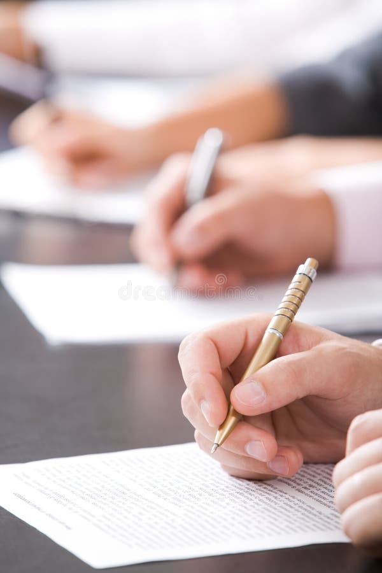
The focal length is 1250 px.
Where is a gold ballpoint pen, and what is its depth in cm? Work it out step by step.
Location: (272, 337)
Edges: (212, 451), (314, 258)
Apparent span = √((314 − 212)² + (451 − 258)²) = 218 px
Physical span ≈ 12.5 cm
Distance = focal length × physical span / apparent span = 1250 × 12.5 / 218 = 71.7 cm
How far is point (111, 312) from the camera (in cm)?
95.9
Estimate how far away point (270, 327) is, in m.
0.716
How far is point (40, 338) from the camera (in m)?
0.908
